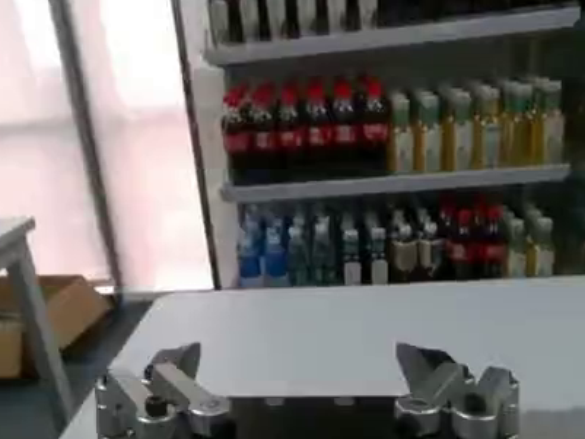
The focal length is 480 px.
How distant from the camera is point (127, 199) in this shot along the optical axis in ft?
6.586

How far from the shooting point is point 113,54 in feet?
6.034

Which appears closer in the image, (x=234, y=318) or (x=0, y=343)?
(x=234, y=318)

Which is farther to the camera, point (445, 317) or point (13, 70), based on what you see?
point (13, 70)

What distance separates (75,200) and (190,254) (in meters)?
0.547

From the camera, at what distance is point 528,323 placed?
0.461 m

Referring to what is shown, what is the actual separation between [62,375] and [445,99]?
1160mm

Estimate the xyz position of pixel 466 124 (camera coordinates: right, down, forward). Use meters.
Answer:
(0.433, -0.236, 1.230)

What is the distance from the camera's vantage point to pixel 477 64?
1509 millimetres

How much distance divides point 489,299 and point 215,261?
0.867 meters

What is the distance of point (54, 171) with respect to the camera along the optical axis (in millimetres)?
1999

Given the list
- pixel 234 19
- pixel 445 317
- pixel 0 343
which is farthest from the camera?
pixel 0 343

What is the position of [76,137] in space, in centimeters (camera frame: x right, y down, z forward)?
(-88.8, -33.5, 194.6)

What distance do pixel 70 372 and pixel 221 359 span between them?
1588 mm

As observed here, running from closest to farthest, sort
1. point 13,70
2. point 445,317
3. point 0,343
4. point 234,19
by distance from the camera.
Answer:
point 445,317, point 234,19, point 0,343, point 13,70

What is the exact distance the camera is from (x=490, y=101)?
1.215m

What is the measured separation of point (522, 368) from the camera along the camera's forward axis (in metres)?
0.400

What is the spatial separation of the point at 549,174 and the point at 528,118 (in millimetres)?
147

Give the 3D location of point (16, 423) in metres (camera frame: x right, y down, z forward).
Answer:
(-0.912, 0.675, 1.519)

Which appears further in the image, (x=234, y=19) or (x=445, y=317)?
(x=234, y=19)

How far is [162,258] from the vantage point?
2.084 meters

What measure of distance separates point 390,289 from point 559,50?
47.24 inches

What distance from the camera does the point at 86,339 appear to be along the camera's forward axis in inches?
76.90
